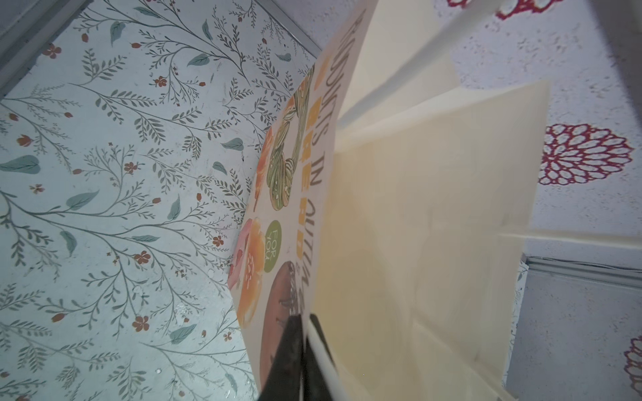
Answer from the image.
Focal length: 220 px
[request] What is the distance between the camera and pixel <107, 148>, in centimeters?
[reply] Maybe 27.4 cm.
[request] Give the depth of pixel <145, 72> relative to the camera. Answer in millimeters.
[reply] Looks like 294 mm.
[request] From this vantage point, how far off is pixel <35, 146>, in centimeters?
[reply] About 24.8 cm from the camera.
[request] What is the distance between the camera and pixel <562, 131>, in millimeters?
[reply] Roughly 364 mm from the viewpoint.
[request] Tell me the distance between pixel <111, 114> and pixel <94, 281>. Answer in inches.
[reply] That's roughly 7.4 in.
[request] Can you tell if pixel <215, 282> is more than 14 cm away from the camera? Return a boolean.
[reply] true
